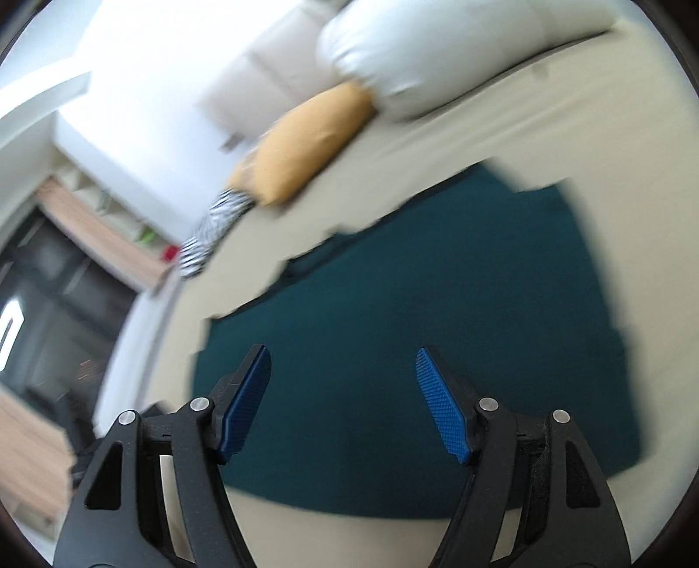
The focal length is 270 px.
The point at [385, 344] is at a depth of 193 millimeters.
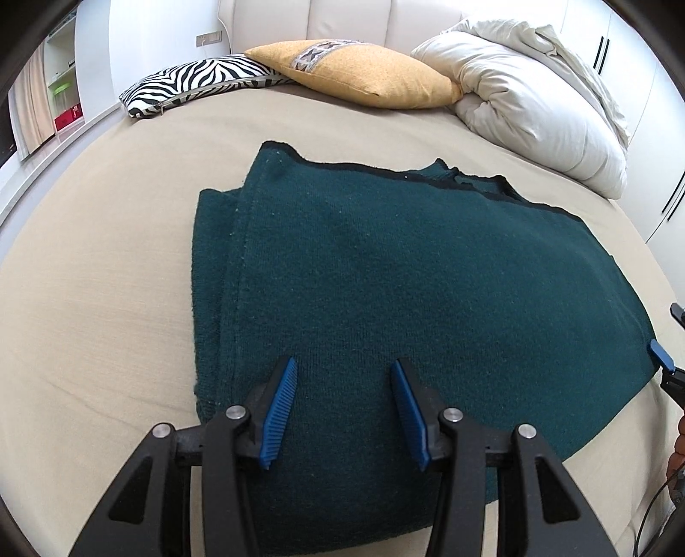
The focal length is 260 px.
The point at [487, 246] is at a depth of 174 millimeters.
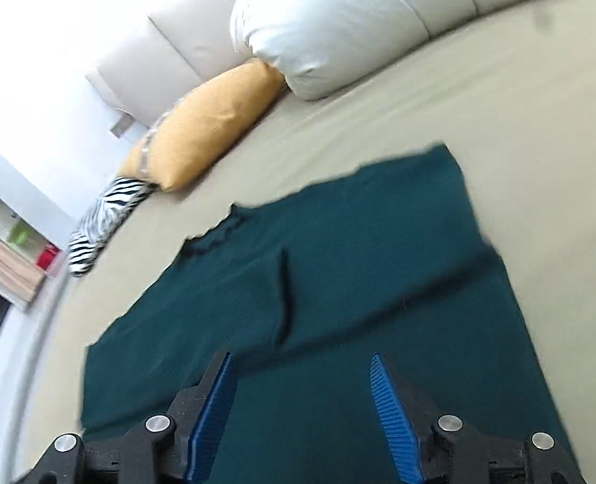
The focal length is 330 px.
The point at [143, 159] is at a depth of 666 millimeters.
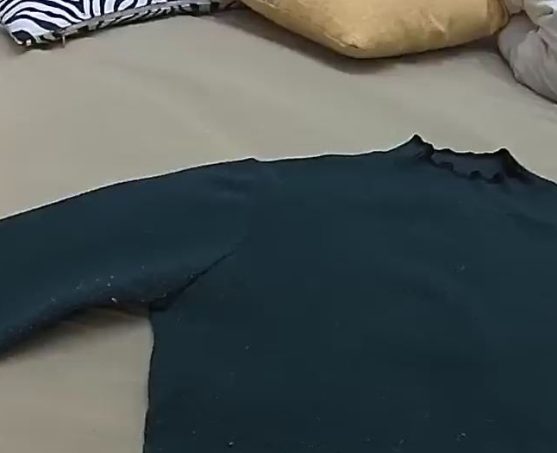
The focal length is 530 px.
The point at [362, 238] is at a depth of 364 millimeters.
